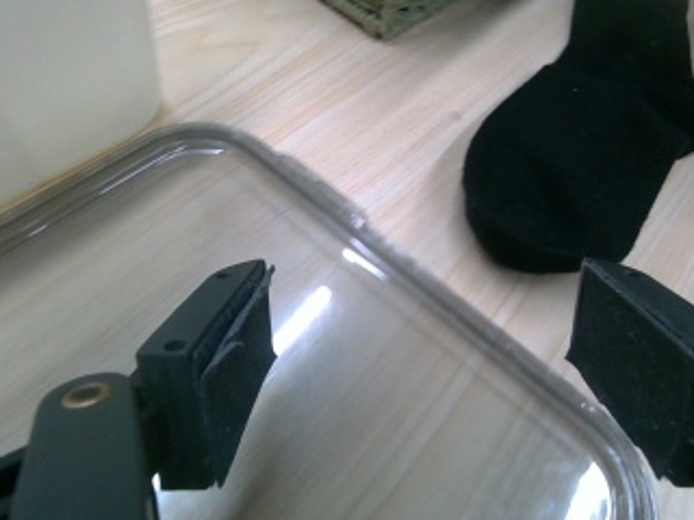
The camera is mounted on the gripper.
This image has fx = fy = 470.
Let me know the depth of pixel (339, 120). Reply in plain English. Roughly 7.6 inches from the viewpoint.
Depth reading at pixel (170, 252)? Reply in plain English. 6.0 inches from the camera.
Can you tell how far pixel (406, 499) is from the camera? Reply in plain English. I'd say 4.9 inches.
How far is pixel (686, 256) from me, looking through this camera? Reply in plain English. Approximately 7.3 inches.
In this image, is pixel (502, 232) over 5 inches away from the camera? yes
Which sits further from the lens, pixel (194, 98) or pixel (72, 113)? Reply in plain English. pixel (194, 98)
